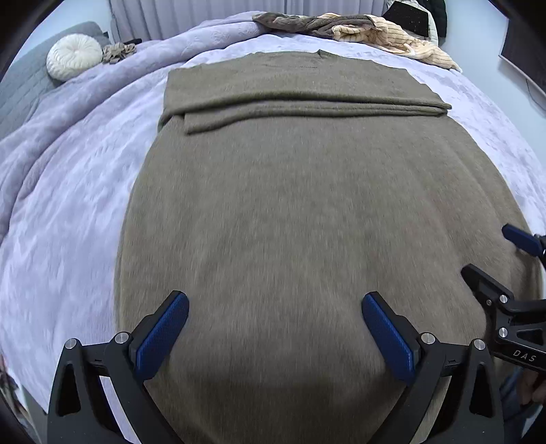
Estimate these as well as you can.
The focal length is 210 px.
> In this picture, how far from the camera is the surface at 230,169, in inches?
5.8 inches
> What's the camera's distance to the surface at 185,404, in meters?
0.073 meters
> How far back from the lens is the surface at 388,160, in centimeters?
15.3 centimeters
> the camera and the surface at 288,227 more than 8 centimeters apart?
yes
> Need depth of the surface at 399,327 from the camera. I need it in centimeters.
7.1 centimeters
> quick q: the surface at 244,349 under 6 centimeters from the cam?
no
